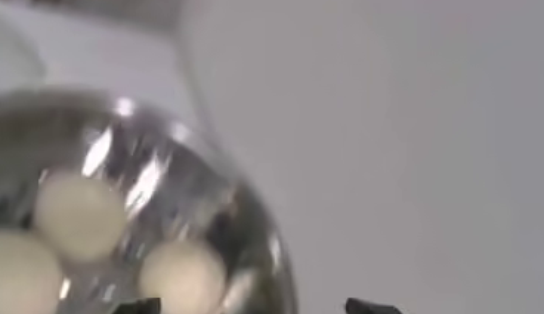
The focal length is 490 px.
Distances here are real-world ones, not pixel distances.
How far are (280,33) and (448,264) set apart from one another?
1.387ft

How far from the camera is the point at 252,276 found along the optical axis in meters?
0.425

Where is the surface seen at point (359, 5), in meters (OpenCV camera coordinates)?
(0.103, -0.180, 0.604)

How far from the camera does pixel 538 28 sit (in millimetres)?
421

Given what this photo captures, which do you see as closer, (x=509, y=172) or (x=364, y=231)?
(x=509, y=172)

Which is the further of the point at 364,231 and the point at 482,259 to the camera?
the point at 364,231

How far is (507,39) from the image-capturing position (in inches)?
17.41

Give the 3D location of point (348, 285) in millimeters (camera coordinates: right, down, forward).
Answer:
(92, 157, 590)

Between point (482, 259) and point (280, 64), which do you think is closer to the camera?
point (482, 259)

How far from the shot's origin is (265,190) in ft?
2.260

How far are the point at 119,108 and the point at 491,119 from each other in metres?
0.338

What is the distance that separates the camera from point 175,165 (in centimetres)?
45.5

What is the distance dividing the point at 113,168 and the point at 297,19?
386mm

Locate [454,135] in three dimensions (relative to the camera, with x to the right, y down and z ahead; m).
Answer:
(0.174, -0.019, 0.483)

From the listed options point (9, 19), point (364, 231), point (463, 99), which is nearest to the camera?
point (463, 99)

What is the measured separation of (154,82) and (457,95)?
16.43 inches

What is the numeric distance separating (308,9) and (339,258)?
1.128 ft

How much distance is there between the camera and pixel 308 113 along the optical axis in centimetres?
68.1

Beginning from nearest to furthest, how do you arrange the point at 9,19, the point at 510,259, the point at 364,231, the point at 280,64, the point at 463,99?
the point at 510,259 → the point at 463,99 → the point at 364,231 → the point at 9,19 → the point at 280,64

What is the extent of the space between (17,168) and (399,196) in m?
0.383

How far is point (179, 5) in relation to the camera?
83.3 cm

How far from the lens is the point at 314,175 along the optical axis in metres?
0.658

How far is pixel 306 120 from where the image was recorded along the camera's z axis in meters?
0.683
